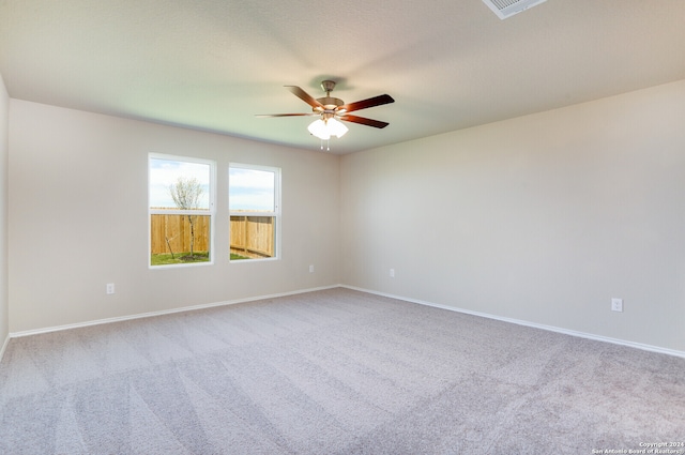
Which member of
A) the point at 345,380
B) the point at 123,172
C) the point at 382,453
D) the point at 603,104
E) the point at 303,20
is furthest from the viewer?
the point at 123,172

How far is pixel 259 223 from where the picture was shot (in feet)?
17.3

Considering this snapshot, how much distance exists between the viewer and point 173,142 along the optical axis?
4340 mm

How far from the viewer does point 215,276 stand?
4.72 m

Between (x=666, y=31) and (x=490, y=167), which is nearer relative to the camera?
(x=666, y=31)

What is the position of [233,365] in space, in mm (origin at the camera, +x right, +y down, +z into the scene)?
(-860, 1093, 2740)

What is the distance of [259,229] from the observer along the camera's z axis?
5285 millimetres

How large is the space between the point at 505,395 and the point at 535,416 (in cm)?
26

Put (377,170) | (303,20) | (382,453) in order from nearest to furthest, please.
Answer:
1. (382,453)
2. (303,20)
3. (377,170)

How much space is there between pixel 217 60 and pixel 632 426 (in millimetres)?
3511

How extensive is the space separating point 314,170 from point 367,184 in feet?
3.03

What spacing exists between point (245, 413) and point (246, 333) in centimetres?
154

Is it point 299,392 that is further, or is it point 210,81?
point 210,81

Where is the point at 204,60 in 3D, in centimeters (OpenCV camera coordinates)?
(-101, -123, 255)

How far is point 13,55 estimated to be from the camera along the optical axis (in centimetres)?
246

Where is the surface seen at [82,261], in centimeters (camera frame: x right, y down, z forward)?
(-280, 37, 373)

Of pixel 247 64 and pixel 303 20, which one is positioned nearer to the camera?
pixel 303 20

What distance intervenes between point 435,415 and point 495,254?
258 cm

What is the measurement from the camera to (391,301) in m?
5.01

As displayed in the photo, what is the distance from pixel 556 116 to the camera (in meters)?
3.63

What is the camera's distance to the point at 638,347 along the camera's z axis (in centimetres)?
314

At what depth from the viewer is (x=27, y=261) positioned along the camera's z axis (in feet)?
11.3

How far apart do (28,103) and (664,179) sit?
600 centimetres
